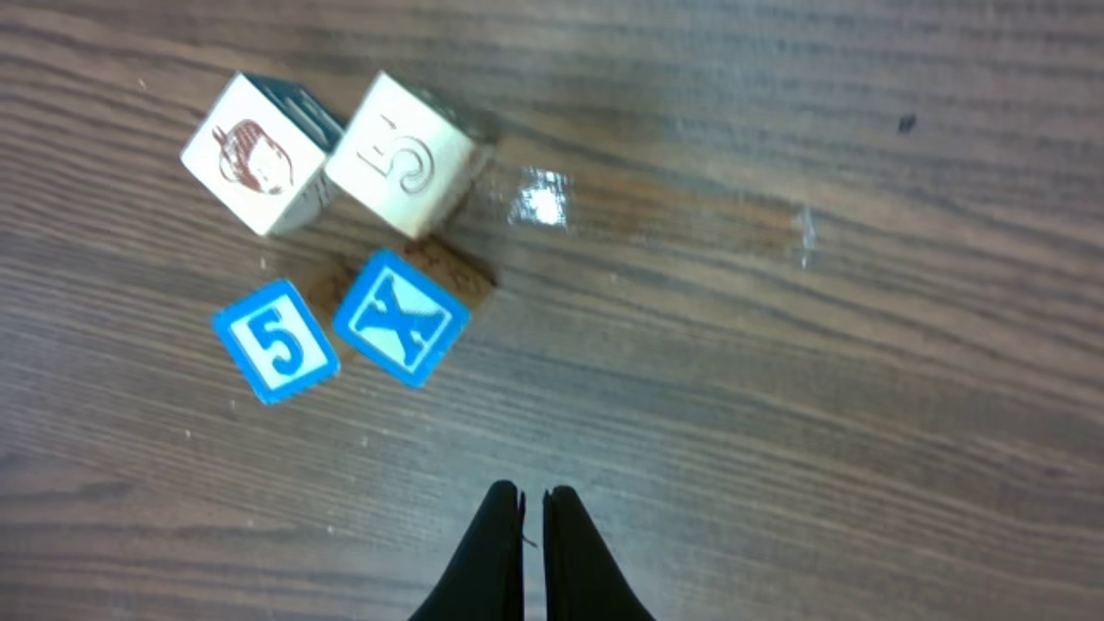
- gripper opening for the blue cube at (401, 319): 0.031 m
- est. distance the cyan cube at (266, 328) to the white acorn cube at (263, 144): 0.051 m
